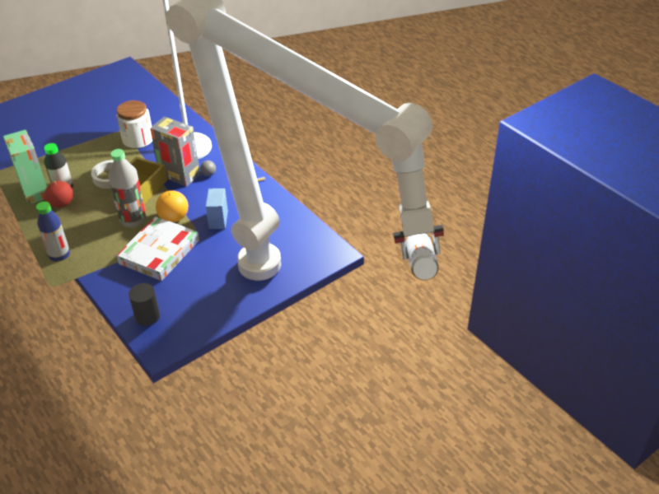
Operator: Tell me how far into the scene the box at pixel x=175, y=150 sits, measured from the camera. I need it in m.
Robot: 2.09 m
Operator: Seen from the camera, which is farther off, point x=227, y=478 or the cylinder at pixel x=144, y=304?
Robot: point x=227, y=478
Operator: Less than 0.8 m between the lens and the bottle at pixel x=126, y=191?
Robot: nope
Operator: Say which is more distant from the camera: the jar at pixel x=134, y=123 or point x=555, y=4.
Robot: point x=555, y=4
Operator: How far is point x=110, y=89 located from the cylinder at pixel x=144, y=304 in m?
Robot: 1.01 m
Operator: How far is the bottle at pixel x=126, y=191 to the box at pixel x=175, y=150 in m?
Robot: 0.19 m
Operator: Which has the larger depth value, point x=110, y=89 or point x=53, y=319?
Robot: point x=53, y=319
